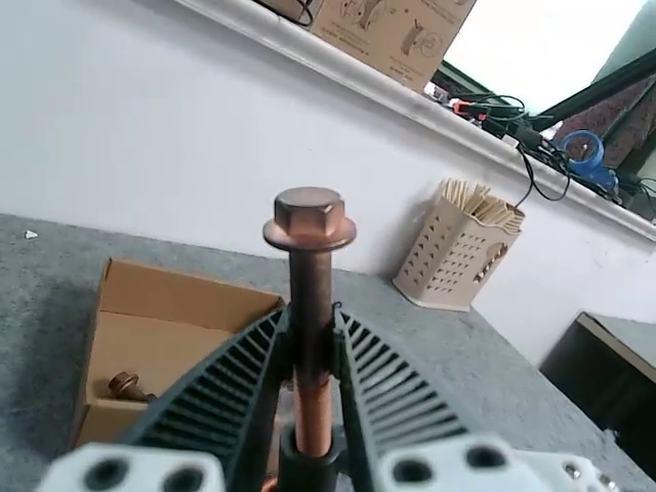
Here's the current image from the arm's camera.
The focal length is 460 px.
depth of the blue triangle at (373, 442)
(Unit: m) not found
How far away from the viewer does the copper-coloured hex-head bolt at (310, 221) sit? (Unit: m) 0.101m
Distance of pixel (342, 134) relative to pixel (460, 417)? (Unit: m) 0.485m
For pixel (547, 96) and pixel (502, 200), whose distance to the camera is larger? pixel (547, 96)
